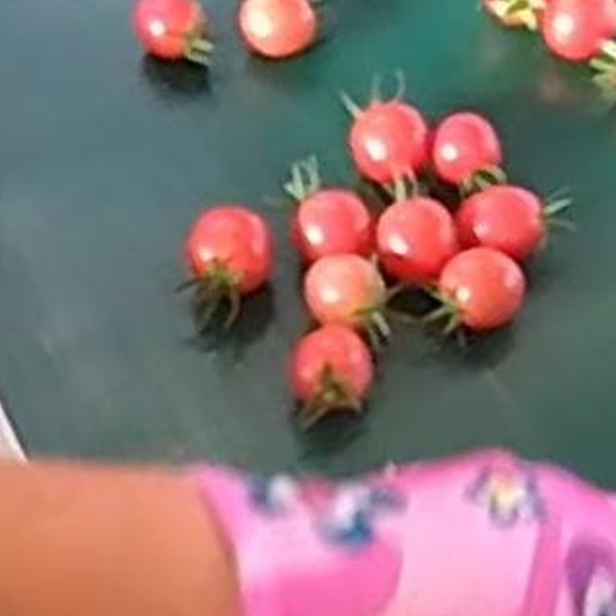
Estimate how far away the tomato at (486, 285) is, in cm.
52.5
